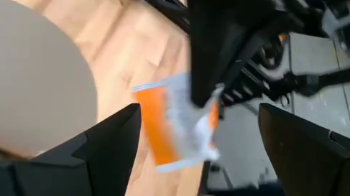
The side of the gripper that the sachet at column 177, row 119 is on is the left.
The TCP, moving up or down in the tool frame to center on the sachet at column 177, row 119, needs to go 2.5 cm down.
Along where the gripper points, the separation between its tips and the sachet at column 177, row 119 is 3.9 cm.
